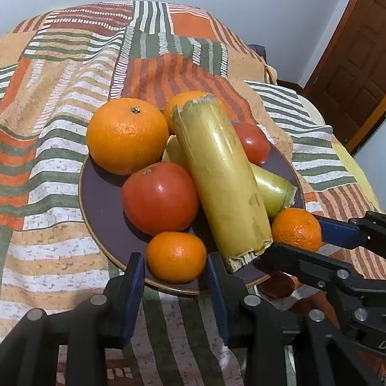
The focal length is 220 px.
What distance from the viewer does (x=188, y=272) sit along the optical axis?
0.115 m

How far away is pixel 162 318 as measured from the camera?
12.0 cm

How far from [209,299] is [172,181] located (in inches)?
3.23

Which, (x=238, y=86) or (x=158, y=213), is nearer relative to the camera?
(x=158, y=213)

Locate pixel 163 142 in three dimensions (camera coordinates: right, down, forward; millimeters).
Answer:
(-22, -39, 163)

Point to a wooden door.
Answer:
(383, 55)

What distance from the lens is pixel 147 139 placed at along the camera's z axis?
0.152m

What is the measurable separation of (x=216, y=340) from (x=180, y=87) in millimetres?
292

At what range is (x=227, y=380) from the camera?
97 millimetres

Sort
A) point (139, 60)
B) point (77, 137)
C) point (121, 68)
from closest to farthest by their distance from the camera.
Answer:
point (77, 137), point (121, 68), point (139, 60)

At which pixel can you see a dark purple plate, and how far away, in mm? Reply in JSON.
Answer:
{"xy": [101, 201], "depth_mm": 151}

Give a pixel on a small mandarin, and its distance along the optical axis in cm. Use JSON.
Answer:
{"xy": [176, 248], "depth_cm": 11.5}

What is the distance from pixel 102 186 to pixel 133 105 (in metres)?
0.068

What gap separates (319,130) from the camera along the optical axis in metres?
0.296

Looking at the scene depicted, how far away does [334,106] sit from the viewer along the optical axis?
1.598 m

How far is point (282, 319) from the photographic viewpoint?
2.71 inches

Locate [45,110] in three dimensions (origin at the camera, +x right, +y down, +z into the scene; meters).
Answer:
(-0.178, -0.105, 0.211)

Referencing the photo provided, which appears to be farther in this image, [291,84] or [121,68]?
[291,84]

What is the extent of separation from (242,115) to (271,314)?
0.799 feet

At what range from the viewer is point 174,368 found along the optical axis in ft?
0.328
